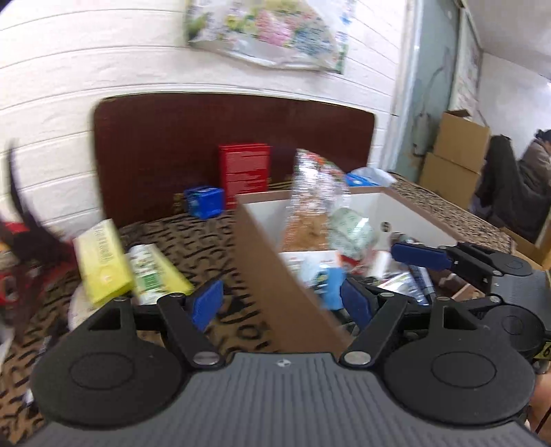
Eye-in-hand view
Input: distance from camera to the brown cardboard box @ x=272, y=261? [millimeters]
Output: 254mm
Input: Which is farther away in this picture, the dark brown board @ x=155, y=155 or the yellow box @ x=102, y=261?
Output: The dark brown board
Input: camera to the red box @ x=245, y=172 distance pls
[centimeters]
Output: 51.6cm
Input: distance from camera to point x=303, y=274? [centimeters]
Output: 29.1cm
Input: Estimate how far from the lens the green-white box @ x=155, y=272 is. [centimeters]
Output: 30.0cm
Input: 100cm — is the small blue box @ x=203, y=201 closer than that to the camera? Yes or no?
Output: Yes
